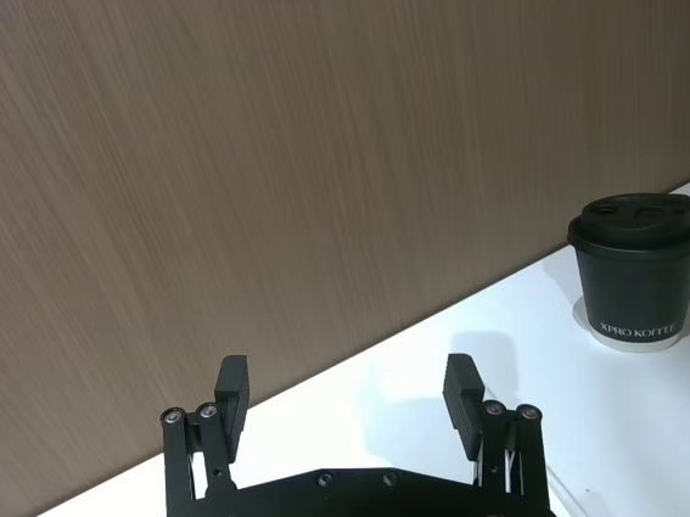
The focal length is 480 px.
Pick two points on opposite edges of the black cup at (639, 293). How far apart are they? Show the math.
Actual size ≈ 12.0 cm
Endpoints: (639, 194), (639, 349)
Apparent size = 349 - 194 = 155 px
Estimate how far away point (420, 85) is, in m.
0.416
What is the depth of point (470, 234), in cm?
49.1
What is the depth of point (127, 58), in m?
0.315
